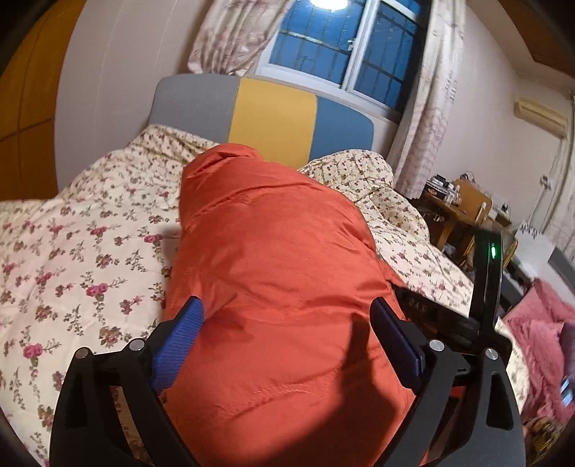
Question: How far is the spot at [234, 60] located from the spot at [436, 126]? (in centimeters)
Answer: Around 126.4 cm.

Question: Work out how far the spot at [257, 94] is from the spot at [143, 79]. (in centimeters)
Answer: Around 73.2 cm.

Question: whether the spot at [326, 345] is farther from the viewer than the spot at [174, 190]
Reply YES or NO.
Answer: NO.

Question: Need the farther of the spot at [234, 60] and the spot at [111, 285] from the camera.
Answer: The spot at [234, 60].

